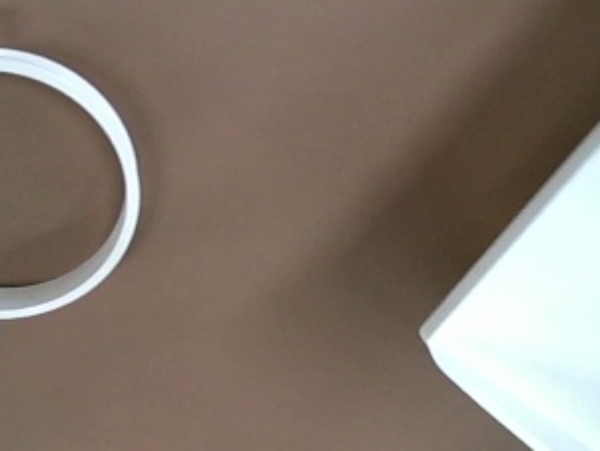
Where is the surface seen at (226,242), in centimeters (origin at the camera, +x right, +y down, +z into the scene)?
(-4.8, 1.1, 49.3)

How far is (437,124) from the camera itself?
494 millimetres

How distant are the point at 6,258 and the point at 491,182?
0.31 metres

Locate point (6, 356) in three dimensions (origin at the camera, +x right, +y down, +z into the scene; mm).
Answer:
(-192, 86, 489)

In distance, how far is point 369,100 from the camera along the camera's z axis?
47.7cm

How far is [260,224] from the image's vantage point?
0.49 m

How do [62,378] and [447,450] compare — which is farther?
[447,450]

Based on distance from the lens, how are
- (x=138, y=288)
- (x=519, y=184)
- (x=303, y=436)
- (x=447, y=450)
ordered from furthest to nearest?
(x=447, y=450), (x=303, y=436), (x=519, y=184), (x=138, y=288)

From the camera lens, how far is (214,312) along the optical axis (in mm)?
512

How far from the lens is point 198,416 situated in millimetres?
544

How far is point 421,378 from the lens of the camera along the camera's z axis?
57.4cm

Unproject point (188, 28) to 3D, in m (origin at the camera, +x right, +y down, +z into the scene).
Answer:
(-0.063, -0.110, 0.434)

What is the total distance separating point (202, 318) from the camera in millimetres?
512

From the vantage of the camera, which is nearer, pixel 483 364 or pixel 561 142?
pixel 483 364

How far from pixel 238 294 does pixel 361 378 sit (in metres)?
0.12

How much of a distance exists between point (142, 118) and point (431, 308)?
0.24m

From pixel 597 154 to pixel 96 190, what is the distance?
274 millimetres

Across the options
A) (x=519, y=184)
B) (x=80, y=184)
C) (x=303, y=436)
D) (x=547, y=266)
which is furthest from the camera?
(x=303, y=436)

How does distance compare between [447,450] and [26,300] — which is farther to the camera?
[447,450]

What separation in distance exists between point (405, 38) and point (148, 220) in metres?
0.19

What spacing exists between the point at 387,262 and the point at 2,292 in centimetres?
25.1

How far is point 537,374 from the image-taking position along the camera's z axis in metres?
0.41

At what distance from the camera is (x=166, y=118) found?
0.45 metres
